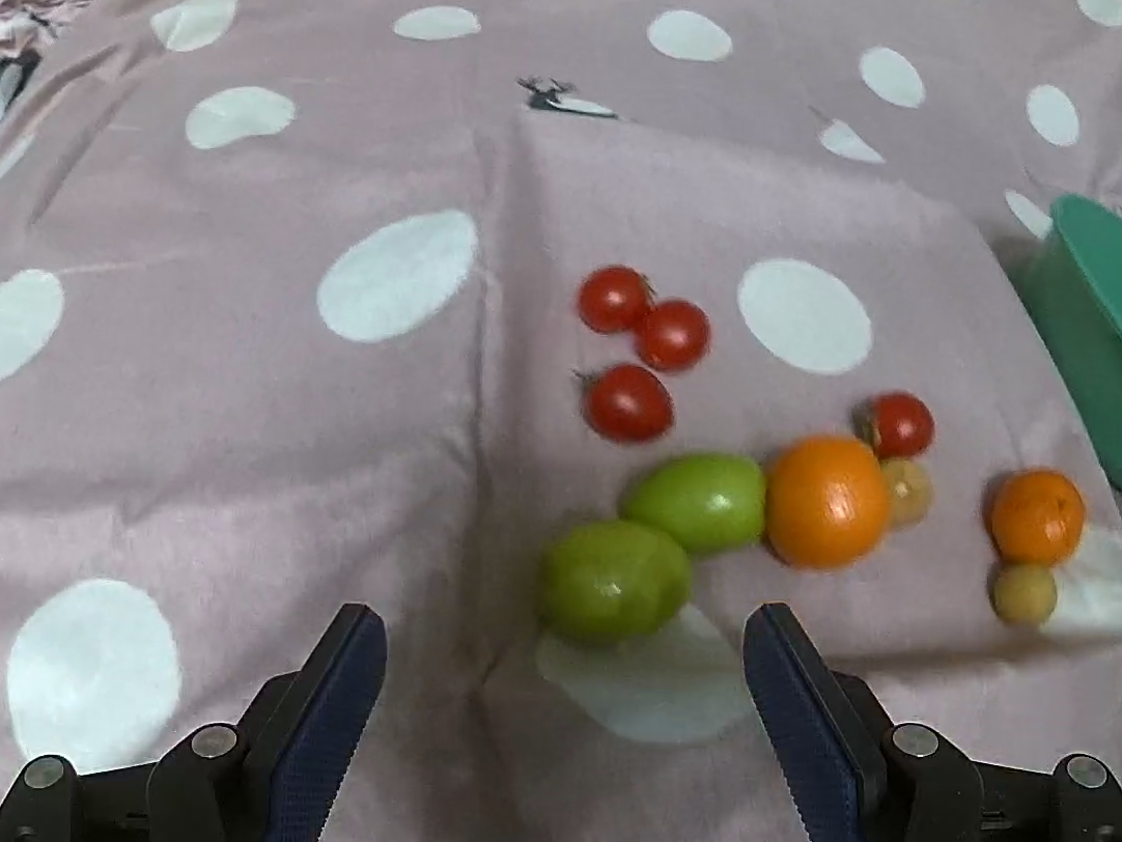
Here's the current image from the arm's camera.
The large green tomato at pixel (x=612, y=581): which way does the orange at pixel (x=824, y=492) have to move to get there, right or left?
left

The orange at pixel (x=824, y=492) is fixed in place; which horizontal direction should the pink polka-dot cloth at pixel (x=243, y=352) be shifted to reach it?
right

Up or down in the image: which way must the pink polka-dot cloth at pixel (x=243, y=352) move to reach the large green tomato at pixel (x=612, y=581)?
down

